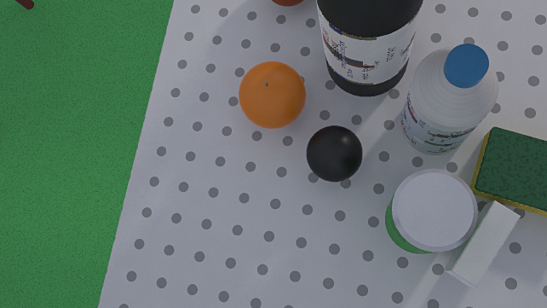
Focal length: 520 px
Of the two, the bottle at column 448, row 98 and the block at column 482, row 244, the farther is the block.
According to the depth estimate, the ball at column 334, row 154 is 498 mm from the camera.
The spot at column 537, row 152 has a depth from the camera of 490 mm.
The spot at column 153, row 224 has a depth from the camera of 571 mm.
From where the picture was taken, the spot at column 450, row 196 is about 410 mm away.
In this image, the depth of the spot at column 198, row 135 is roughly 583 mm.
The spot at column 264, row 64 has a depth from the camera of 528 mm.
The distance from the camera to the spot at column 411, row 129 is 497 mm.
